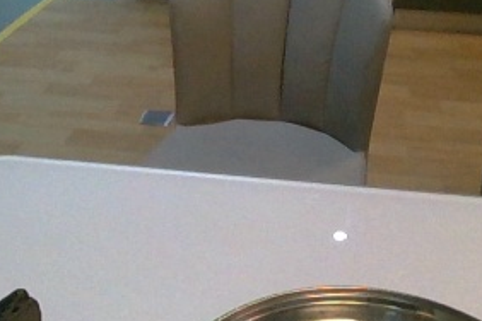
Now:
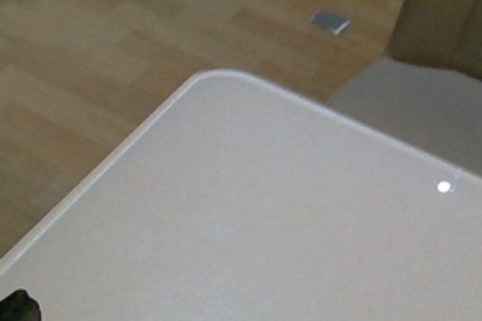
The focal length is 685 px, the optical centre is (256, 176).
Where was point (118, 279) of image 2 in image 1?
out of view
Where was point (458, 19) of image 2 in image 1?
[223, 78]
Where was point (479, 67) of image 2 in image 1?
[256, 110]
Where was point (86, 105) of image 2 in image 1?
out of view
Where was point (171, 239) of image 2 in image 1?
out of view
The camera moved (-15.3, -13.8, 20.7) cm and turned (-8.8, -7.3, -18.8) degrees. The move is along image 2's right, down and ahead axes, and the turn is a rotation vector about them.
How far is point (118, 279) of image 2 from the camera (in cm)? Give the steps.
In image 1: out of view, so can't triangulate
Depth ≈ 44.3 cm
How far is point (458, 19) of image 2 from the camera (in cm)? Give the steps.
In image 1: (223, 78)
Lens distortion: small
Without the rotation = (223, 78) rotated by (8.8, 7.3, 18.8) degrees = (362, -23)
Disparity in x = 362 − 458 = -96 px
Pixels from centre = 362 − 256 = 106 px
Depth = (focal length × move right − pixels from centre × move ahead) ÷ disparity = (685 × (-15.3) − 106 × 20.7) ÷ (-96) = (-10480.5 − 2194.2) ÷ (-96) = -12674.7 ÷ (-96) = 132.0 cm
